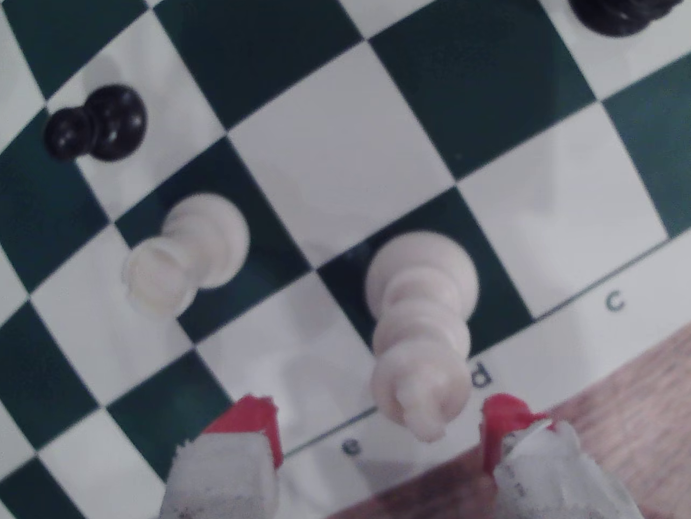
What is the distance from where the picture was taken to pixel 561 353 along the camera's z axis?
147mm

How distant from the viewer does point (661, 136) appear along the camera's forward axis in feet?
0.43

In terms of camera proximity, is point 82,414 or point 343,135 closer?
point 343,135

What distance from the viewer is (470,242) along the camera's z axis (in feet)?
0.47

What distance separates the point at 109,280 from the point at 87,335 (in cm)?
1.8

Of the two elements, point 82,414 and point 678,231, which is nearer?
point 678,231

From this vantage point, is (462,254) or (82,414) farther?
(82,414)

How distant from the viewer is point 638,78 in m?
0.13

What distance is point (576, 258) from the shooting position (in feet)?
0.46

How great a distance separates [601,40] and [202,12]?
8.6 centimetres

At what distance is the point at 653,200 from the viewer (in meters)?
0.13

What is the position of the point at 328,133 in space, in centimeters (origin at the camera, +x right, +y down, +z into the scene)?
(-0.4, -2.6, 13.7)

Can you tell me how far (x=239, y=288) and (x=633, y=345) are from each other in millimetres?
93

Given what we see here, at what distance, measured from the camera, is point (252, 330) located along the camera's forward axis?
6.02 inches

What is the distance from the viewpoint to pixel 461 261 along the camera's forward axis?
0.14m

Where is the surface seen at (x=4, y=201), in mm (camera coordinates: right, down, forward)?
(-91, -16, 149)

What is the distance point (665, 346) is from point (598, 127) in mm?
57

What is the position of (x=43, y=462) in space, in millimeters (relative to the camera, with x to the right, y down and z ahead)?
(-96, 61, 175)

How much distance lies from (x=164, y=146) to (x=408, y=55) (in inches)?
2.23

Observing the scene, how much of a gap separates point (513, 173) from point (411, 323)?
0.150 feet

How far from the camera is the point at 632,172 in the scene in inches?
5.24
